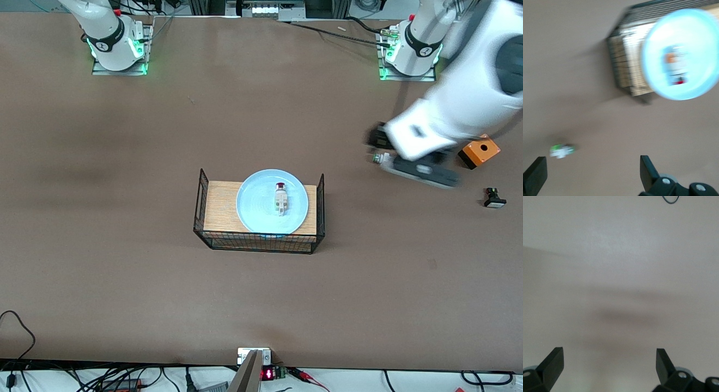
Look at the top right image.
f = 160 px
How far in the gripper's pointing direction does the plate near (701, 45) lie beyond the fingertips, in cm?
~19.4 cm
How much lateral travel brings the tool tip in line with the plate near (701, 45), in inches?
right by 8.7 in
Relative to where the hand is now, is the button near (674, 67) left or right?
right
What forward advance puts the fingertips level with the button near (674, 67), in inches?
~6.5 in
